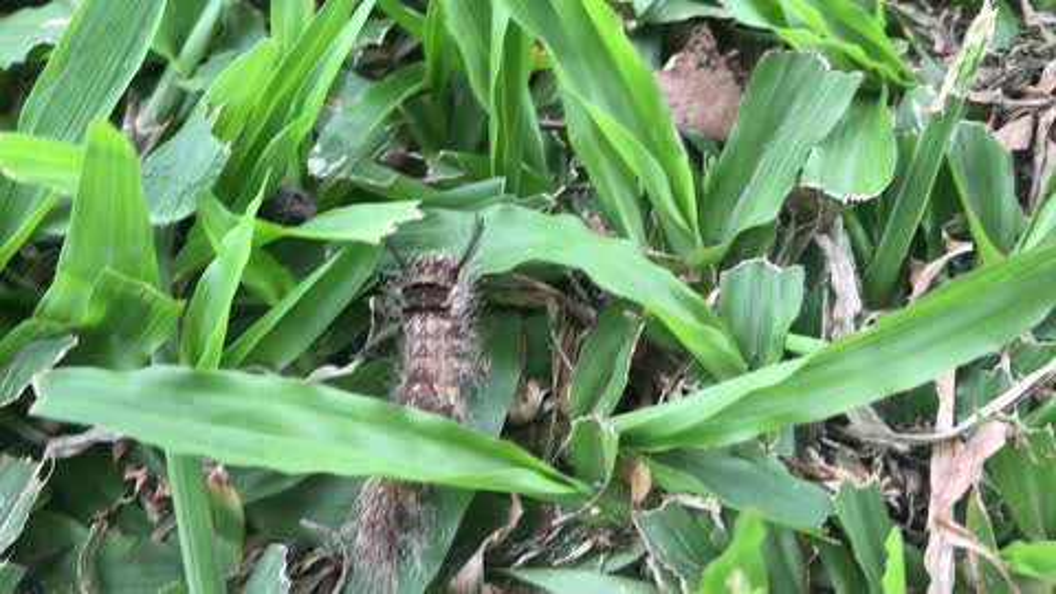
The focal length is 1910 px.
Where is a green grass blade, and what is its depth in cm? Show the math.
Location: (280, 427)
Endpoints: (38, 383), (579, 485)
Apparent span = √((579 − 38)² + (485 − 383)²) = 551 px
True span ≈ 7.0 cm
Distance from the camera = focal length × true span / apparent span = 1910 × 7.0 / 551 = 24.3 cm
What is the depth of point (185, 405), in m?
0.241
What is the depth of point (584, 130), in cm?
28.6
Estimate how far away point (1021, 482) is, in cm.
26.0
